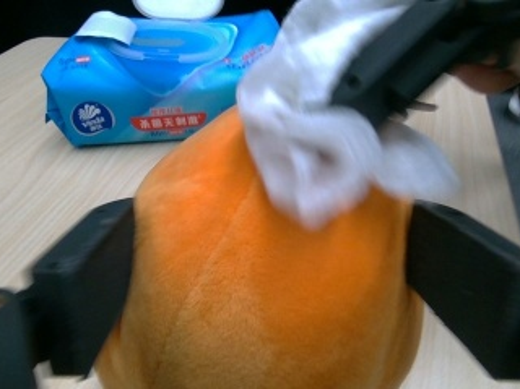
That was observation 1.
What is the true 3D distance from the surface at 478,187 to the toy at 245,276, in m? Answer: 0.222 m
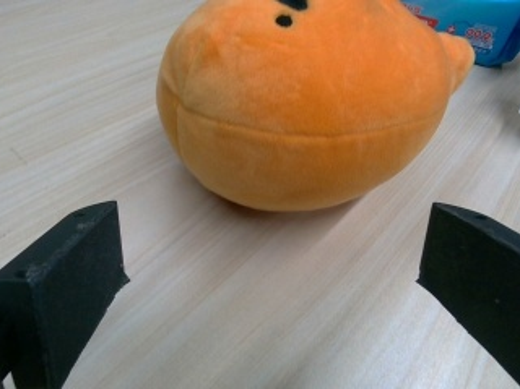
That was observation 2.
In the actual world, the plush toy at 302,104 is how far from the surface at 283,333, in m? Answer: 0.096 m
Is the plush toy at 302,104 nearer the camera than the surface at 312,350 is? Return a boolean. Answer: true
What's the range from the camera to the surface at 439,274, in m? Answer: 0.093 m
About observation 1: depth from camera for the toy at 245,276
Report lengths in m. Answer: 0.089 m
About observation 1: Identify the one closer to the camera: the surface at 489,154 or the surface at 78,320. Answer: the surface at 78,320
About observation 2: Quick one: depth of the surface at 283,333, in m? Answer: 0.153 m
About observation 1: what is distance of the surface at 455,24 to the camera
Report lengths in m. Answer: 0.081 m
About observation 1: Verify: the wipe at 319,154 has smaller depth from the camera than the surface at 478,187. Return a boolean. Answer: true
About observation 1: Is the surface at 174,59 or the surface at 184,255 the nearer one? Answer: the surface at 184,255
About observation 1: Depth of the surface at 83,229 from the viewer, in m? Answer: 0.072 m
